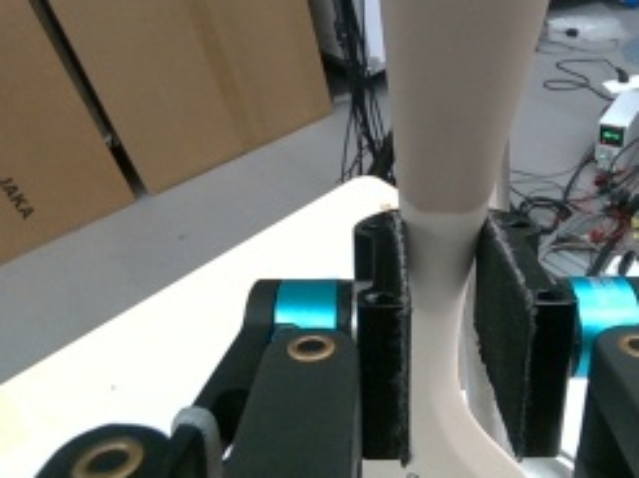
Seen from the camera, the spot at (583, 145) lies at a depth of 1.65 m.
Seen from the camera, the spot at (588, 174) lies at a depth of 1.53 m.
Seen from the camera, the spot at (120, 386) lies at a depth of 0.48 m.
